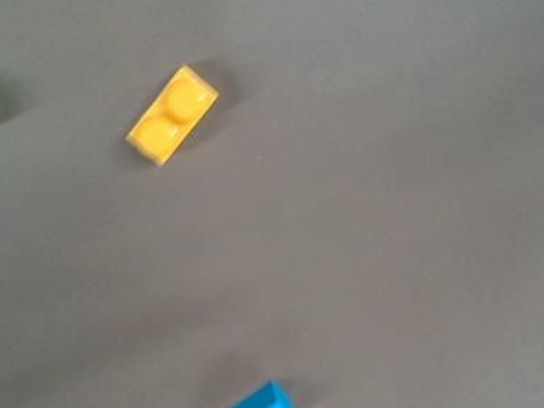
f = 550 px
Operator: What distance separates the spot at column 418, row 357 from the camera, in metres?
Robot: Somewhere near 0.518 metres.
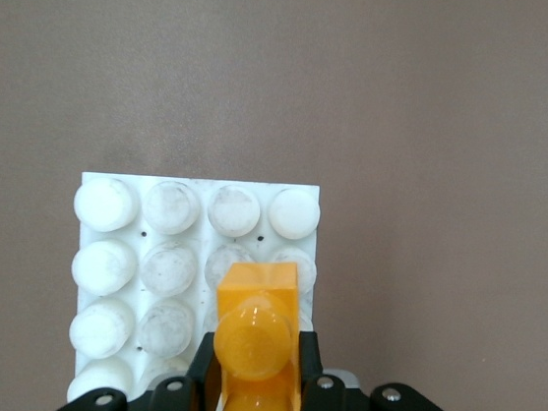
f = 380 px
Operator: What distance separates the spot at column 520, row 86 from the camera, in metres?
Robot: Somewhere near 0.238 metres.
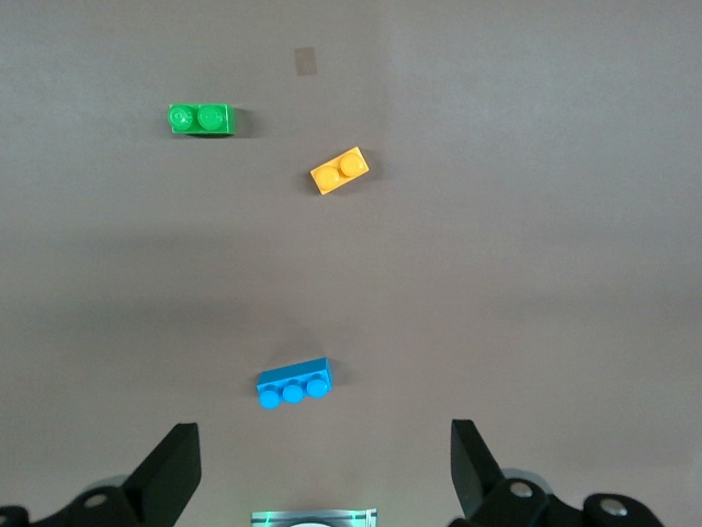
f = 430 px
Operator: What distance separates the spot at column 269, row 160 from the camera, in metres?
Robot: Somewhere near 0.520 metres.
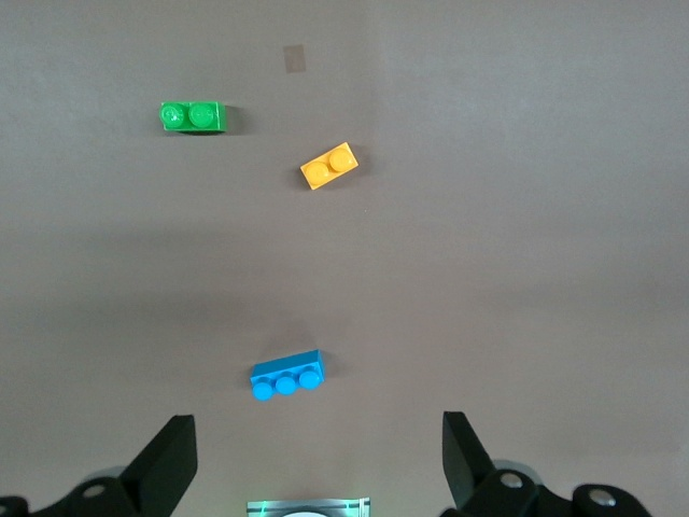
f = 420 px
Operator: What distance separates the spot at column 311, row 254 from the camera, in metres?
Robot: Somewhere near 0.555 metres.
